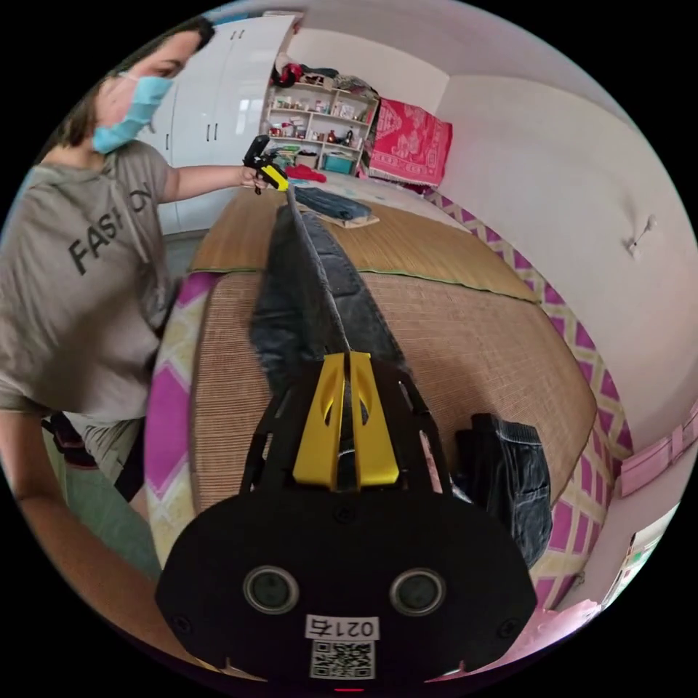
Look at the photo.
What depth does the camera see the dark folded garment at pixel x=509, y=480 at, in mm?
~336 mm.
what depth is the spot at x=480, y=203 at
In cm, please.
~169.7 cm.
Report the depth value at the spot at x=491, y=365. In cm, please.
~69.0 cm.
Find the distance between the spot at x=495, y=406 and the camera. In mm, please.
~584 mm.
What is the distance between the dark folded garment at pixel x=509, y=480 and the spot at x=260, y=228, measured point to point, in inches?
~48.5 in.
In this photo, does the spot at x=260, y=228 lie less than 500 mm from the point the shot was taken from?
No.
